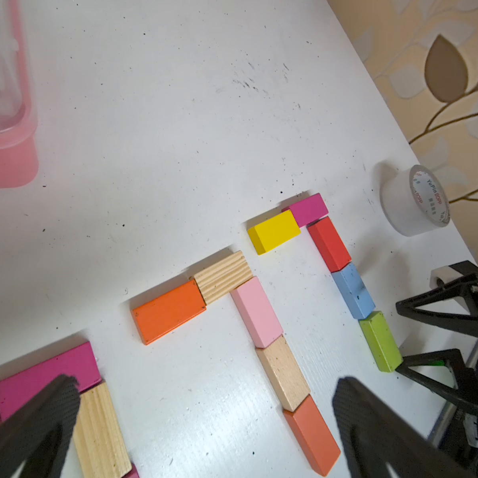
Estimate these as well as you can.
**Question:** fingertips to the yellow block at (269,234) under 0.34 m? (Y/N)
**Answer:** Y

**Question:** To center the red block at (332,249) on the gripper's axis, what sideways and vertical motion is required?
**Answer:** 0.155 m right / 0.073 m down

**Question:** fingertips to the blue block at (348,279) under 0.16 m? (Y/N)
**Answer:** N

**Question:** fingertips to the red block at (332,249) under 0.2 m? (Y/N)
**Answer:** N

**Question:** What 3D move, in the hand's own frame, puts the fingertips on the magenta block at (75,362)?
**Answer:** 0.095 m left / 0.072 m down / 0.070 m forward

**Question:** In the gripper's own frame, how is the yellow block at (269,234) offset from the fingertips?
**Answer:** 0.067 m right / 0.041 m down / 0.202 m forward

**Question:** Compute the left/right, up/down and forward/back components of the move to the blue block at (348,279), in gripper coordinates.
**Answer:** 0.173 m right / 0.103 m down / 0.209 m forward

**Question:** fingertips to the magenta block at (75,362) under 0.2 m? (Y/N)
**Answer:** Y

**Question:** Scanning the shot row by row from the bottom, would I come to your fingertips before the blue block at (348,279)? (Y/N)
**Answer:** Y

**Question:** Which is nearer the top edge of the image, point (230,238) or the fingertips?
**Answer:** point (230,238)

